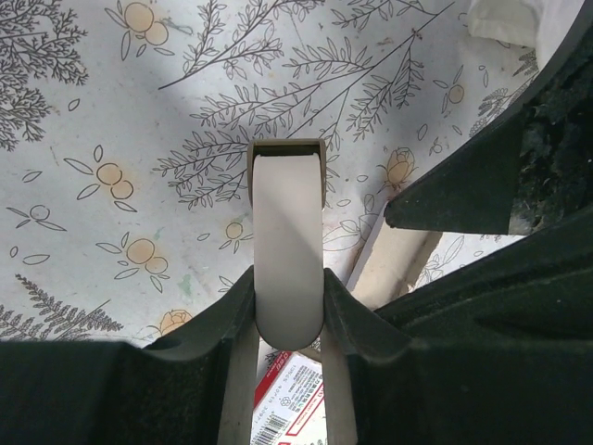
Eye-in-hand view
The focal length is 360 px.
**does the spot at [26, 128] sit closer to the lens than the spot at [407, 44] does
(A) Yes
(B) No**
A

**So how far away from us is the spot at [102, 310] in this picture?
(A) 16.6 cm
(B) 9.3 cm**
A

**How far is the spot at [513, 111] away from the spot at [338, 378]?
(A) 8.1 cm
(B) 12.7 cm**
B

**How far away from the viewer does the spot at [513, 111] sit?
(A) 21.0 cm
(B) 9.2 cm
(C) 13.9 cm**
C

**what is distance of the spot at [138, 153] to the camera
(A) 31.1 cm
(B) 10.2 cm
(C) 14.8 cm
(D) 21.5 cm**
C

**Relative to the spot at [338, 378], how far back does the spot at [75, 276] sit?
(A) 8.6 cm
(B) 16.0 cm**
A

